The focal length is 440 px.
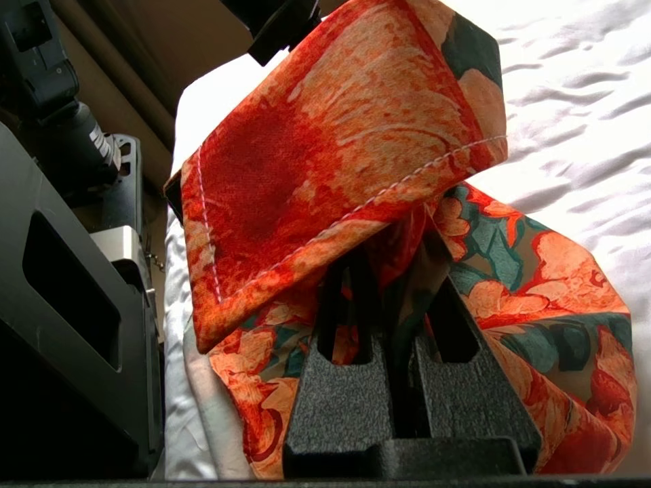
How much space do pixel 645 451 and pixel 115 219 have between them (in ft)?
1.861

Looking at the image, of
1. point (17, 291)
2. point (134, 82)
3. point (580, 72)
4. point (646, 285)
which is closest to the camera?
point (17, 291)

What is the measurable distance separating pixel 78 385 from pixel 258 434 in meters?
0.131

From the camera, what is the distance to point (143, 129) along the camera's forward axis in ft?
4.497

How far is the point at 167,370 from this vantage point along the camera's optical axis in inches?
17.34

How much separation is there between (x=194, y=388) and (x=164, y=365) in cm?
9.4

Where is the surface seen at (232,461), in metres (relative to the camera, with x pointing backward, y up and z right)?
(-0.328, -0.163, -0.070)

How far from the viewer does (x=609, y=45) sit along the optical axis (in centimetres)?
46.7

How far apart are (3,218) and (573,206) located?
0.421 metres

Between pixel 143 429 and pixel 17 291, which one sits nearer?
pixel 17 291

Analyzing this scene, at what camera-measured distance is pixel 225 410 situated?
356 millimetres

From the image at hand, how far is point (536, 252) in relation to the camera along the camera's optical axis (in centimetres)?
31.9

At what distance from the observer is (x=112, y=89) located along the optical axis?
1264 mm

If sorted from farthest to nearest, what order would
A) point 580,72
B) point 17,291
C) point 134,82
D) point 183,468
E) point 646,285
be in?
1. point 134,82
2. point 580,72
3. point 183,468
4. point 646,285
5. point 17,291

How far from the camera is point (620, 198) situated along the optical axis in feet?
1.163

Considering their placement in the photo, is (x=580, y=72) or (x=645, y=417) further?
(x=580, y=72)

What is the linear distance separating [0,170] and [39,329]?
0.331 feet

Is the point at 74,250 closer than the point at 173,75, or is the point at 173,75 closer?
the point at 74,250

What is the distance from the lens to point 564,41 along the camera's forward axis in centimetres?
49.3

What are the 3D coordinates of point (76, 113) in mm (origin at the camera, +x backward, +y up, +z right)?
(-557, 164, -312)

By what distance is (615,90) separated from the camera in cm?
42.6

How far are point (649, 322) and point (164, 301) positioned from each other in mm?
472

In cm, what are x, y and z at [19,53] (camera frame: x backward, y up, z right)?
(-47.6, 20.4, -32.7)
